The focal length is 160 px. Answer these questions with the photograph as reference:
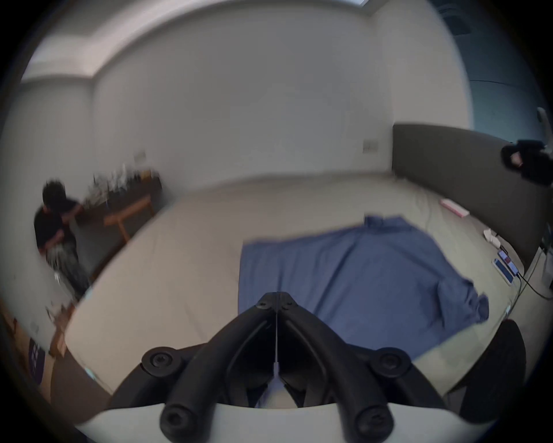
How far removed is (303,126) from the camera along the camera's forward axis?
1178mm

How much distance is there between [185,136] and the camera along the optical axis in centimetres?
114.7

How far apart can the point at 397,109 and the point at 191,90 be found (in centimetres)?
184.7

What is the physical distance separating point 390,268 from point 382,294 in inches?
4.12

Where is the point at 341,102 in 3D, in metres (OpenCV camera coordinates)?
(0.550, -1.015, 1.076)

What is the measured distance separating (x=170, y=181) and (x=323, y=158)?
1430 mm

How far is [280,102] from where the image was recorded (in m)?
1.080

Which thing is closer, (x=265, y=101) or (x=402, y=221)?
(x=402, y=221)

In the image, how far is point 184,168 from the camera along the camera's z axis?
4.205 ft

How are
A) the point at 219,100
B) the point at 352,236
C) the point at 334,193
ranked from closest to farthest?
1. the point at 352,236
2. the point at 334,193
3. the point at 219,100

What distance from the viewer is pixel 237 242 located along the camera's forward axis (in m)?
0.585

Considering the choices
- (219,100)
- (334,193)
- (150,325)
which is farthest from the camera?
(219,100)

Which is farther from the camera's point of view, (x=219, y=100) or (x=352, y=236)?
(x=219, y=100)

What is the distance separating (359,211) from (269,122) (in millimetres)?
982

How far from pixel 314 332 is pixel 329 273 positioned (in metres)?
0.381

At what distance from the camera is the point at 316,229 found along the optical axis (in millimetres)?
613

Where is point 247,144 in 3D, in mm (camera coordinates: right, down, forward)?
(-238, -638, 1231)

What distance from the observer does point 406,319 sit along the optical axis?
9.60 inches

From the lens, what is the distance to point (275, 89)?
3.356 feet

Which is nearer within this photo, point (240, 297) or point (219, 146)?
point (240, 297)

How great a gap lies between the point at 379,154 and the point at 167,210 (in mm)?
1892

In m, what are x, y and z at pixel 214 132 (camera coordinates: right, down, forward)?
(-0.516, -0.741, 1.159)

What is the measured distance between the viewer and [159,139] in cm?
112.2
